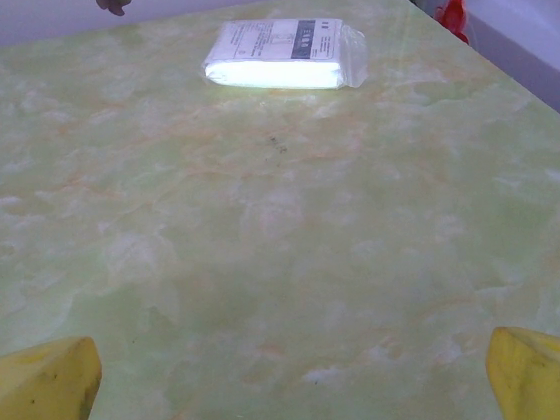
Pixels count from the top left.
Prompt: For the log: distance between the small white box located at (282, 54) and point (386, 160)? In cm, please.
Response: 11.4 centimetres

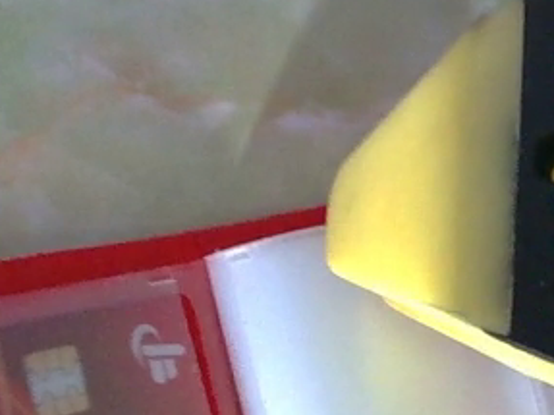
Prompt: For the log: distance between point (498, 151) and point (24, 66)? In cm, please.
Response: 9.9 centimetres

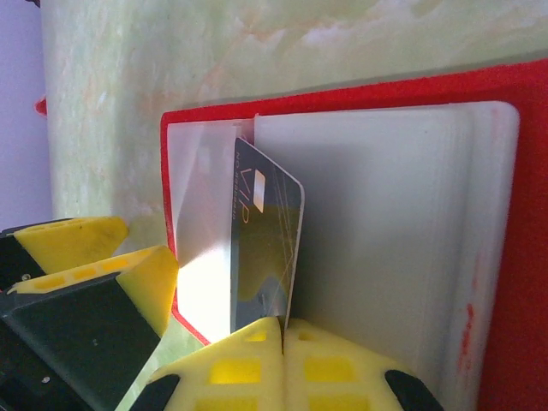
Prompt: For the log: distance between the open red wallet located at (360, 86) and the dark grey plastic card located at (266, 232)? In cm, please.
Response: 4.8 centimetres

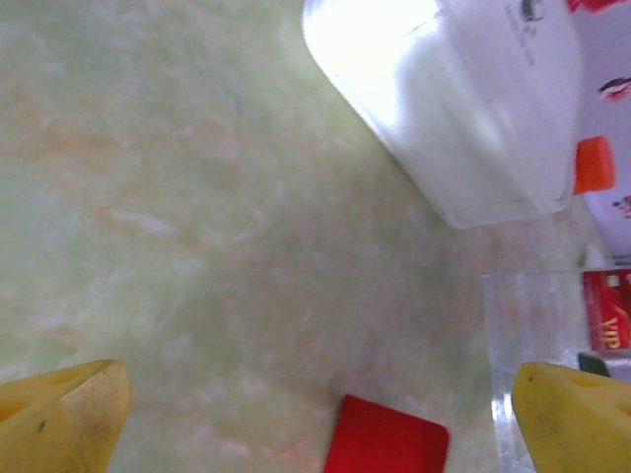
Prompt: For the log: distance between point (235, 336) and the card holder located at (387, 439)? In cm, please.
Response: 11.7 centimetres

